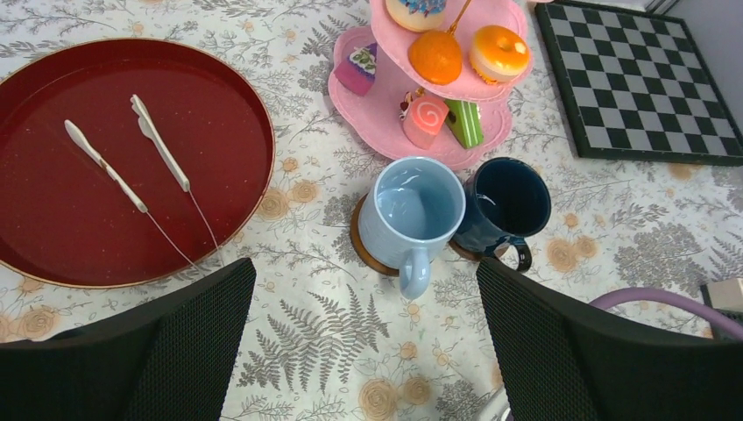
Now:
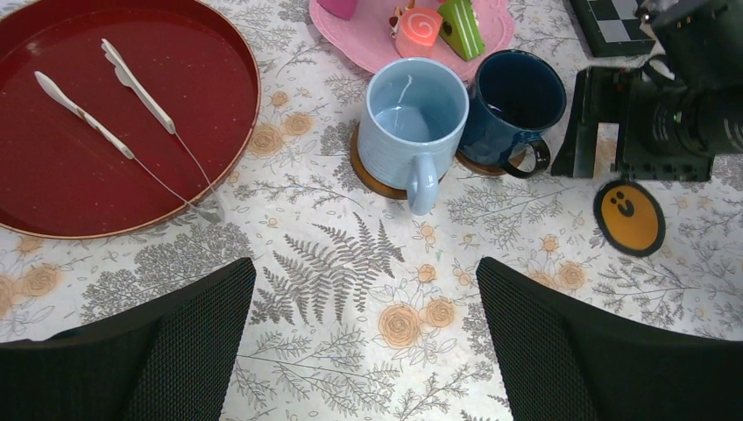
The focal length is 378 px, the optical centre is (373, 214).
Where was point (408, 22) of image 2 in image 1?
[417, 109]
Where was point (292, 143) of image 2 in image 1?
[297, 210]
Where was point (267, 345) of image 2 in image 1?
[252, 408]
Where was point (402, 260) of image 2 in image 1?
[387, 335]
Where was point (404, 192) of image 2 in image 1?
[396, 271]
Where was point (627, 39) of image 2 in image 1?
[609, 146]
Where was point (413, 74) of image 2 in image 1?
[419, 168]
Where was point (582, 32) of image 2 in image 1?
[570, 132]
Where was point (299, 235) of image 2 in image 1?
[294, 301]
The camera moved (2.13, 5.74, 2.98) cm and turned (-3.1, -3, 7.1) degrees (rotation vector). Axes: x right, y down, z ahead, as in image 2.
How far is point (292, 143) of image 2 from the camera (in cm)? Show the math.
Match in image 1: (297, 210)
Lens distortion: small
Without the rotation = (297, 210) rotated by (3.1, 3, -7.1) degrees = (316, 198)
Parallax in y = 198 − 143 = 55 px
Pixels from centre = 198 − 214 = -16 px
Depth = (focal length × move down − pixels from centre × move ahead) ÷ parallax = (378 × 5.74 − (-16) × 2.98) ÷ 55 = (2169.72 − (-47.68)) ÷ 55 = 2217.4 ÷ 55 = 40.3 cm
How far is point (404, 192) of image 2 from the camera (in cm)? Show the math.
Match in image 1: (396, 271)
Lens distortion: small
Without the rotation = (396, 271) rotated by (3.1, 3, -7.1) degrees = (421, 246)
Parallax in y = 246 − 192 = 54 px
Pixels from centre = 246 − 214 = 32 px
Depth = (focal length × move down − pixels from centre × move ahead) ÷ parallax = (378 × 5.74 − 32 × 2.98) ÷ 54 = (2169.72 − 95.36) ÷ 54 = 2074.36 ÷ 54 = 38.4 cm
